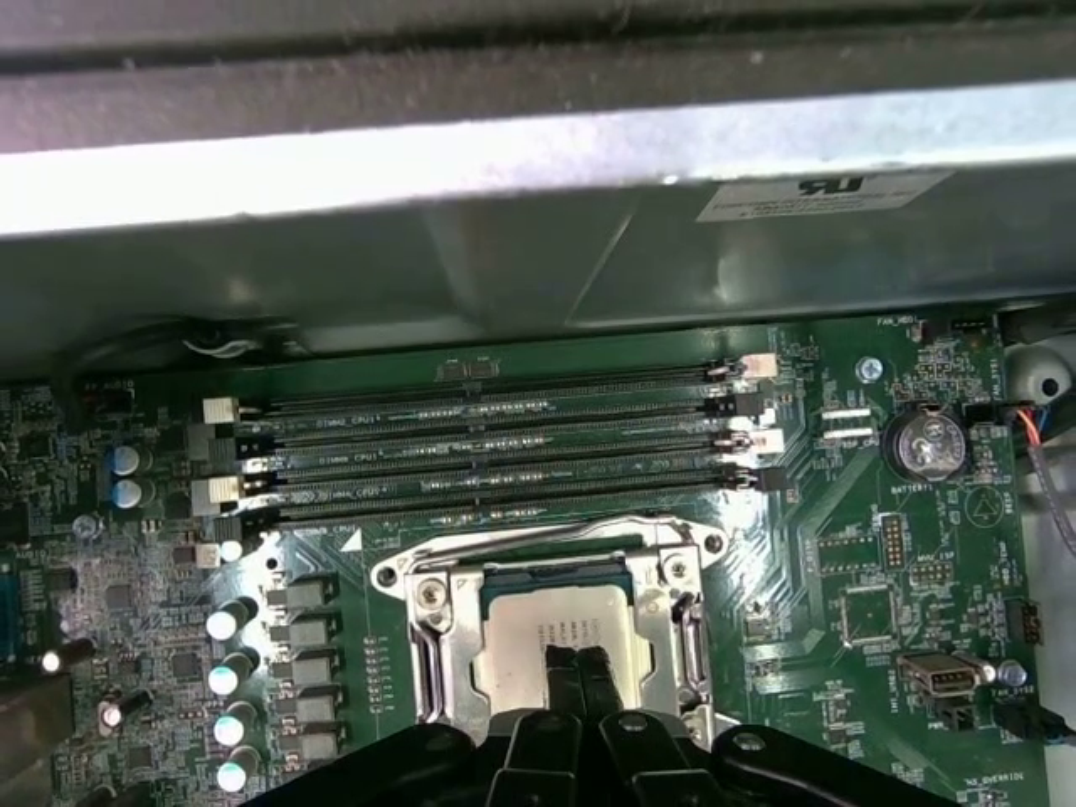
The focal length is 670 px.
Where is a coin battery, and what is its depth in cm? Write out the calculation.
Position in the image: (925, 441)
Edges: (881, 443), (967, 443)
Size in the image = 967 - 881 = 86 px
Real size ≈ 2.4 cm
Distance = focal length * real size / size in the image = 670 * 2.4 / 86 = 18.7 cm
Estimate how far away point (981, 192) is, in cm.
9.0
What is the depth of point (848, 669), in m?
0.191
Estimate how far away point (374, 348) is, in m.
0.184
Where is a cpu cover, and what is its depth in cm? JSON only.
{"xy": [555, 564], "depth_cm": 18.2}
